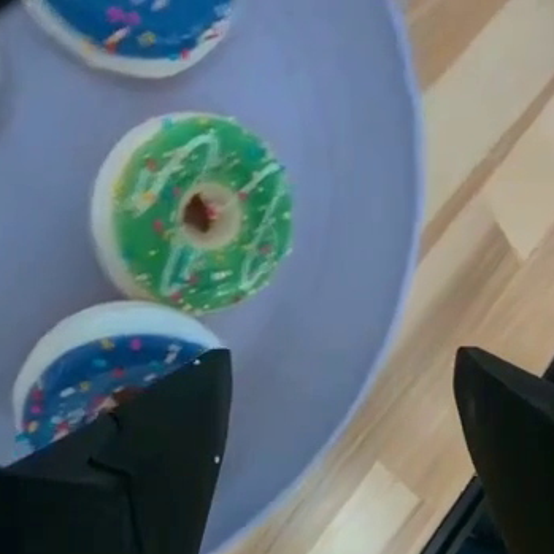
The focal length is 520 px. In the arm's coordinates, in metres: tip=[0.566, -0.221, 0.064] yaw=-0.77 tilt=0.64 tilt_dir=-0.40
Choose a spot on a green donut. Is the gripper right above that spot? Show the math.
Green donut: at (192, 211)
Going straight down, the gripper lands at: (254, 338)
Error right in the image ~ -0.021 m
Error up in the image ~ 0.034 m
Image right, in the arm's axes = (cos(yaw), sin(yaw)) = (cos(-0.77), sin(-0.77)) = (0.718, -0.696)
Image up, in the arm's axes = (-sin(yaw), cos(yaw)) = (0.696, 0.718)
Move = error right * image right + error up * image up = -0.021 * (0.718, -0.696) + 0.034 * (0.696, 0.718) = (0.009, 0.039) m
Target = tip + move = (0.566, -0.221) + (0.009, 0.039) = (0.575, -0.182) m
Length of the move = sqrt(0.009**2 + 0.039**2) = 0.040 m
Lined up (within 0.02 m)? 0.040 >= 0.02, so no
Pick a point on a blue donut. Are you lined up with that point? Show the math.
Blue donut: at (99, 375)
Going straight down, the gripper lands at: (254, 338)
Error right in the image ~ -0.045 m
Error up in the image ~ 0.000 m
Image right, in the arm's axes = (cos(yaw), sin(yaw)) = (cos(-0.77), sin(-0.77)) = (0.718, -0.696)
Image up, in the arm's axes = (-sin(yaw), cos(yaw)) = (0.696, 0.718)
Move = error right * image right + error up * image up = -0.045 * (0.718, -0.696) + 0.000 * (0.696, 0.718) = (-0.032, 0.031) m
Target = tip + move = (0.566, -0.221) + (-0.032, 0.031) = (0.534, -0.190) m
Length of the move = sqrt((-0.032)**2 + 0.031**2) = 0.045 m
Lined up (within 0.02 m)? 0.045 >= 0.02, so no
